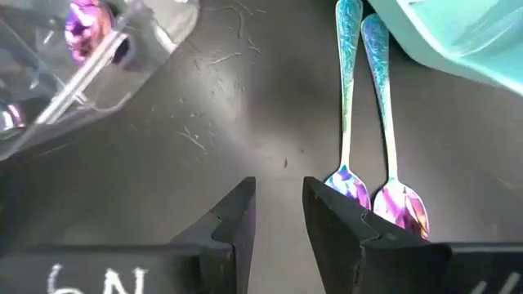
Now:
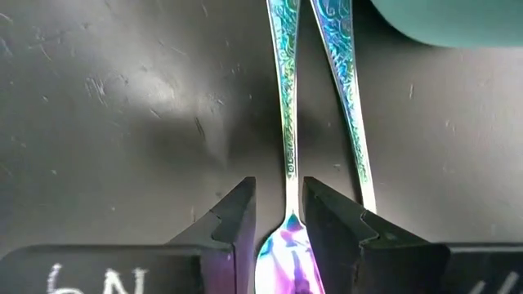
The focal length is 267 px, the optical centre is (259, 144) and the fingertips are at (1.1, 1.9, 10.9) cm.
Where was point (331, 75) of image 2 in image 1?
[373, 84]
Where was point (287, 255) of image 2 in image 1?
[341, 184]
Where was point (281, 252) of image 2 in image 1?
[338, 183]
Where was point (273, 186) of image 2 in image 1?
[333, 139]
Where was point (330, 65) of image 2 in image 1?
[373, 78]
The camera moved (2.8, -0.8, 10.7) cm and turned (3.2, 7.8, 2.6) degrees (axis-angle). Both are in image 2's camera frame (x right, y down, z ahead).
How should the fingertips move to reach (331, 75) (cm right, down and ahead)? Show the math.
Match in image 1: (373, 84)
Lens distortion: small
Corrected for the turn = (373, 84) rotated by (-3.2, -7.8, -2.6) degrees = (329, 98)
Shift in y = 98 - 75 = 23 px
Pixels from centre = 98 - 144 = -46 px
Depth = (focal length · move down - pixels from centre · move ahead) / shift = (267 · (-0.8) - (-46) · 10.7) / 23 = (-213.6 - (-492.2)) / 23 = 278.6 / 23 = 12.1 cm
Right of the camera = (x - centre x) · depth / focal length = (331 - 259) · 12.1 / 267 = 3.3 cm
Down from the camera = (y - centre y) · depth / focal length = (75 - 144) · 12.1 / 267 = -3.1 cm
From the fingertips = (right, down, depth) - fingertips = (3.3, -3.1, 12.1) - (1.1, 1.9, 10.9) = (2.2, -5.0, 1.2) cm
If I closed now, would that point be between the fingertips? no
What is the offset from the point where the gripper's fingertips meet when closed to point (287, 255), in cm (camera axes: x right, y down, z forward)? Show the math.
Match in image 1: (341, 184)
Lens distortion: small
Corrected for the turn = (341, 184) rotated by (-3.2, -7.8, -2.6) degrees = (305, 195)
Shift in y = 195 - 255 = -60 px
Pixels from centre = 195 - 144 = 51 px
Depth = (focal length · move down - pixels from centre · move ahead) / shift = (267 · (-0.8) - 51 · 10.7) / (-60) = (-213.6 - 545.7) / (-60) = -759.3 / (-60) = 12.7 cm
Right of the camera = (x - centre x) · depth / focal length = (287 - 259) · 12.7 / 267 = 1.3 cm
Down from the camera = (y - centre y) · depth / focal length = (255 - 144) · 12.7 / 267 = 5.3 cm
From the fingertips = (right, down, depth) - fingertips = (1.3, 5.3, 12.7) - (1.1, 1.9, 10.9) = (0.2, 3.4, 1.8) cm
If I closed now, would that point be between the fingertips? no
